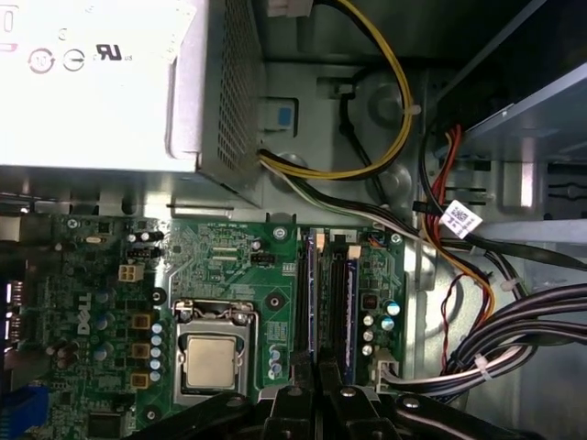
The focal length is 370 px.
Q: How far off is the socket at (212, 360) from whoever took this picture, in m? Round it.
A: Approximately 0.22 metres.
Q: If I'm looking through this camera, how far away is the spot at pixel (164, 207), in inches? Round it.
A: 9 inches, roughly.
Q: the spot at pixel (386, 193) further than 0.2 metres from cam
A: Yep.
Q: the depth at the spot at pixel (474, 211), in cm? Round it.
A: Its depth is about 23 centimetres.
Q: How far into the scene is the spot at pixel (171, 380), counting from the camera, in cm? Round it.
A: Roughly 23 centimetres.
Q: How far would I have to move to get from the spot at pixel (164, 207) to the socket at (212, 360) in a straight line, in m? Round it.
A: Roughly 0.10 metres.
